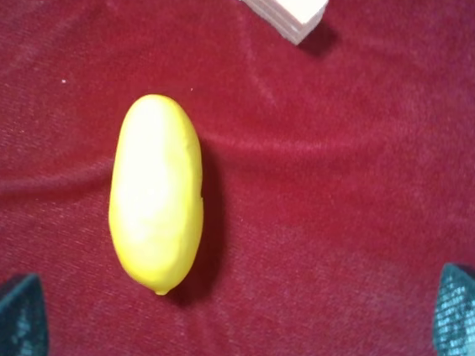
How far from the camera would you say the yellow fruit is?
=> ~29.0 cm.
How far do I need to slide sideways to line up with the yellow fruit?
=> 4.1 cm to the left.
